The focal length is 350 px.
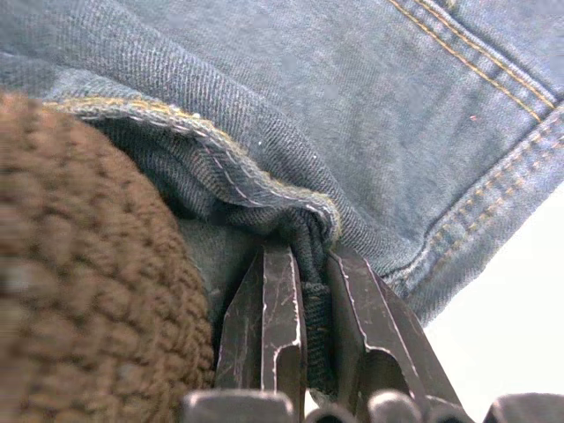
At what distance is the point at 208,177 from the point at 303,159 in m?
0.03

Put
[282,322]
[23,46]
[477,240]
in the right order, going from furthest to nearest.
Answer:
[477,240], [23,46], [282,322]

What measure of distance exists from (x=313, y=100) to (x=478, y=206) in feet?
0.21

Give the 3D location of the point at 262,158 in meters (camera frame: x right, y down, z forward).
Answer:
(-0.005, -0.013, 0.088)

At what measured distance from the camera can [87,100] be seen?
0.220ft

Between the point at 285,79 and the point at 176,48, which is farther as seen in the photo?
the point at 285,79

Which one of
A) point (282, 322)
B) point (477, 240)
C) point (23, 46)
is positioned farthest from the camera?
point (477, 240)

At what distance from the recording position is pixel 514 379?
0.12m

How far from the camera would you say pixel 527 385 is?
0.12 meters

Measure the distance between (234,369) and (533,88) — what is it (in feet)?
0.45

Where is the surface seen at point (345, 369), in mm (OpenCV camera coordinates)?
(12, 30, 66)

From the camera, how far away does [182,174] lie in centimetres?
7.7

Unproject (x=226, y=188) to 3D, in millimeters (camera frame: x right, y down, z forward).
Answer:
(-13, -5, 79)

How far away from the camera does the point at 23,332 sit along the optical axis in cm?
4.5

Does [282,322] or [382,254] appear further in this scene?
[382,254]

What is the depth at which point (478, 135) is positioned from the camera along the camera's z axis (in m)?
0.12

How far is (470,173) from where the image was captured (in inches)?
4.51

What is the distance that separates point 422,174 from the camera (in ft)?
0.37

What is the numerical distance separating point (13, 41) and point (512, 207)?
14.9 centimetres

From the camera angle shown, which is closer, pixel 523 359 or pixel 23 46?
pixel 23 46

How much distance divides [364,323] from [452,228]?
62mm

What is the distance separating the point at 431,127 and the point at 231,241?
0.259 ft

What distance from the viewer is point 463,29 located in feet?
0.40
